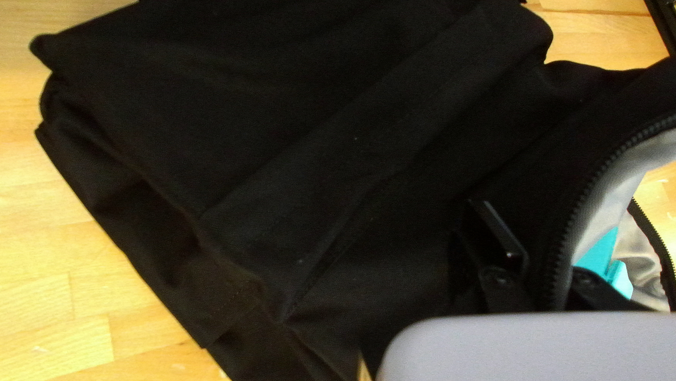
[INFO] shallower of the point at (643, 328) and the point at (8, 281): the point at (643, 328)
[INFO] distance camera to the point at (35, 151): 24 centimeters
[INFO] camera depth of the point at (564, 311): 11 centimeters
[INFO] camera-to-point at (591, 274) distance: 12 centimeters
